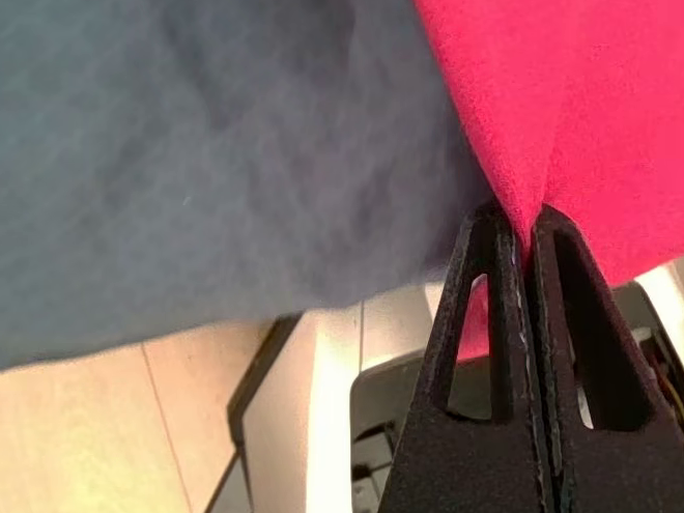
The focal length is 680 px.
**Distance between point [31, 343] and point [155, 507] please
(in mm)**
about 651 mm

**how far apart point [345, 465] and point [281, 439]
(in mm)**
about 55 mm

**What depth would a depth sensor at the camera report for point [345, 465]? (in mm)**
about 551 mm

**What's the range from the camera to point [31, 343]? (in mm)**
about 209 mm

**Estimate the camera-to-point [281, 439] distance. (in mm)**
about 549 mm

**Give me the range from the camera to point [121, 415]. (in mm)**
about 774 mm

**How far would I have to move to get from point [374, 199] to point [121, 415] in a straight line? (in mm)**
about 669 mm

